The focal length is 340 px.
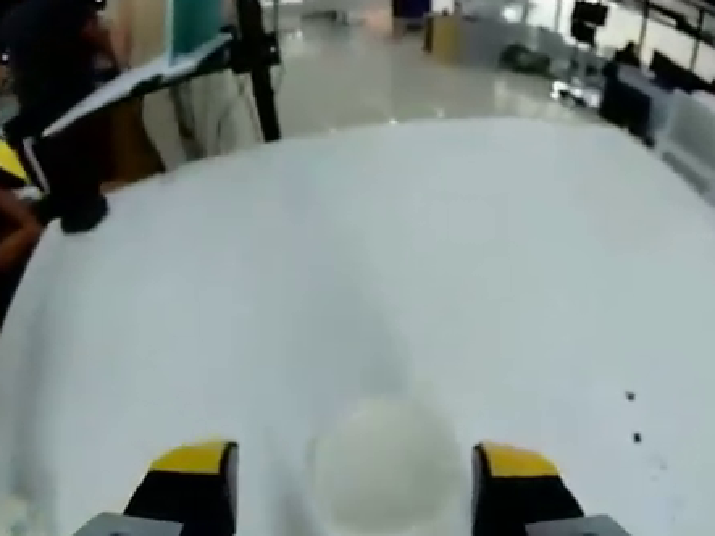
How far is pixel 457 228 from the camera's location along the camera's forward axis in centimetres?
31.7

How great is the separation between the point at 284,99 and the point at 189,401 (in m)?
3.526

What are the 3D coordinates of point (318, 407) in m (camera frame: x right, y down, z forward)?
(-0.024, 0.086, 0.197)

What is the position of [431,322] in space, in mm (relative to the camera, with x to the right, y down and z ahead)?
(54, 39, 242)

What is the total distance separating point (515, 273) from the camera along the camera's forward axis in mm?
275

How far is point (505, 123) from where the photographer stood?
1.751 feet

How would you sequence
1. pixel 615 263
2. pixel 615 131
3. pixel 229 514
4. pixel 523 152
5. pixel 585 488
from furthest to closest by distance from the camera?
pixel 615 131
pixel 523 152
pixel 615 263
pixel 585 488
pixel 229 514

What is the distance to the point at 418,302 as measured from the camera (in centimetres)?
25.5

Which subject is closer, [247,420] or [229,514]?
[229,514]

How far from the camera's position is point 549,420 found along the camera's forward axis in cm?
18.2

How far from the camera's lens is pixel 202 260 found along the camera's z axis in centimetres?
29.6

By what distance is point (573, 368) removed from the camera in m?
0.207

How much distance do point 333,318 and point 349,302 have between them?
0.019m

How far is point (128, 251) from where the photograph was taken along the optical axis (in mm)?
315

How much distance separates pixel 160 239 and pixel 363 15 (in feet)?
18.144

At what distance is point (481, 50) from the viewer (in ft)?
12.680

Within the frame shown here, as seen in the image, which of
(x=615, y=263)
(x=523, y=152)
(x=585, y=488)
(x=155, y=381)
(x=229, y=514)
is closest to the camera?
(x=229, y=514)

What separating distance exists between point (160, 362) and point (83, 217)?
30.4cm

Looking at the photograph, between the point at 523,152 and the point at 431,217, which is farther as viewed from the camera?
the point at 523,152

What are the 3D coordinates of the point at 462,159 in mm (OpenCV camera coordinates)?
(138, -145, 422)

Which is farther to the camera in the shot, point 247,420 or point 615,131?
point 615,131

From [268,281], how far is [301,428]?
12.8 cm

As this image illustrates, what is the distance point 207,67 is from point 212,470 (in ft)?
1.562
